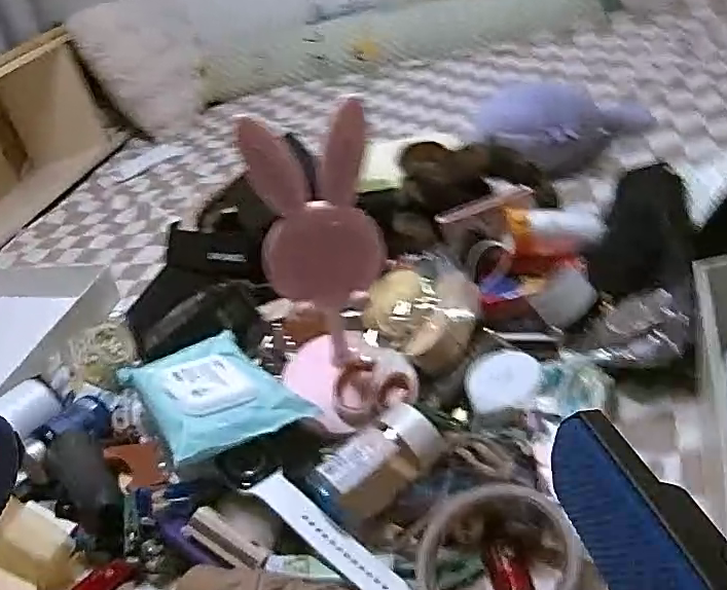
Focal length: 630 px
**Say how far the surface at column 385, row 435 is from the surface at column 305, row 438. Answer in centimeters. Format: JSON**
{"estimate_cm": 8.3}

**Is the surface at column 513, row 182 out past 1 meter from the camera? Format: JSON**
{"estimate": false}

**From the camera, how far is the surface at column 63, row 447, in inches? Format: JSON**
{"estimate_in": 17.8}

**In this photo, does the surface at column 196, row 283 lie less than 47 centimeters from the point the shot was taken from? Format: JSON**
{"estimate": false}

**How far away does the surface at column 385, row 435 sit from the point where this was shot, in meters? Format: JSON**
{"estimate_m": 0.386}

